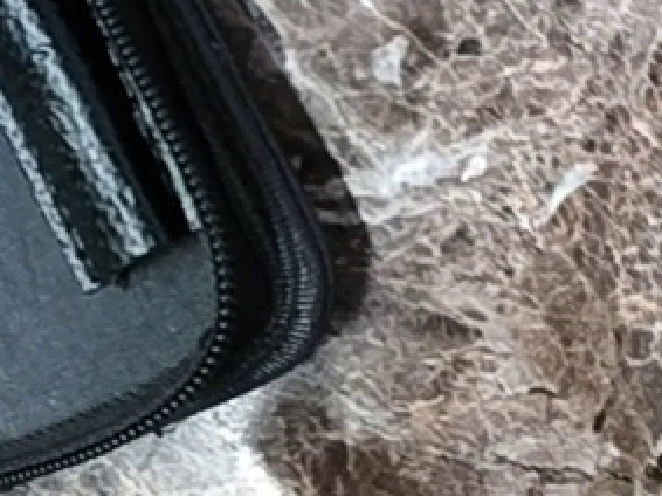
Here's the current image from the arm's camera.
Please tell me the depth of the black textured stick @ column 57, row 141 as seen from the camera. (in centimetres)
Approximately 11.4 cm
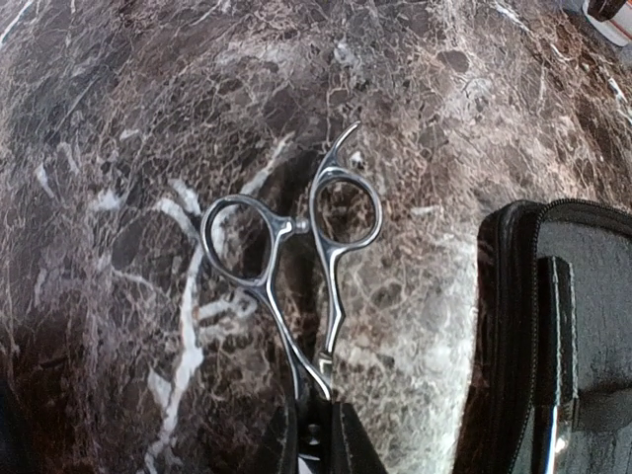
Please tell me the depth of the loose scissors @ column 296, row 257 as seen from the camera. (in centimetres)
Approximately 11.4 cm
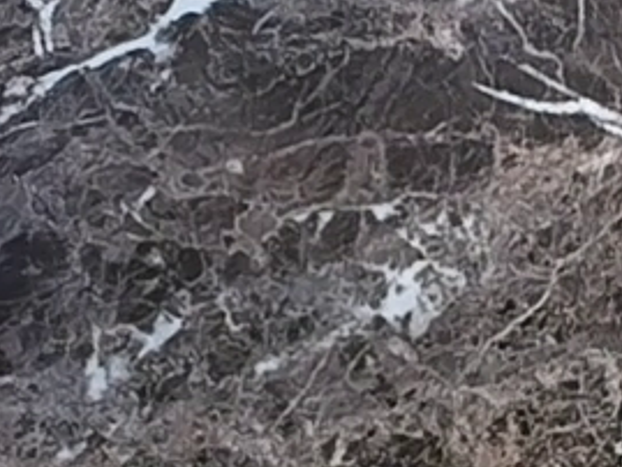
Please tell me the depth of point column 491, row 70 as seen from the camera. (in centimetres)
Approximately 32.5 cm
